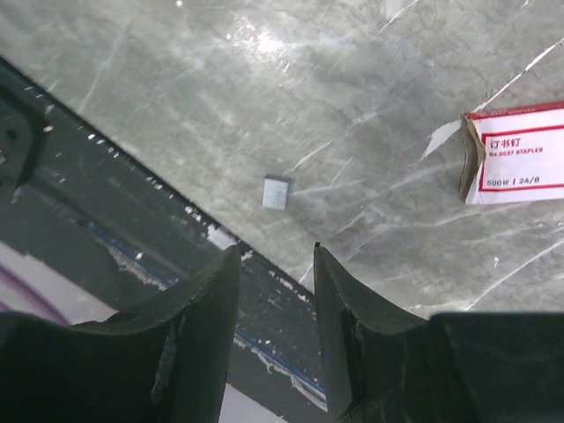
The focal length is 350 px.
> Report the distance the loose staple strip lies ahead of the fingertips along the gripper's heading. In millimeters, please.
Around 39 mm
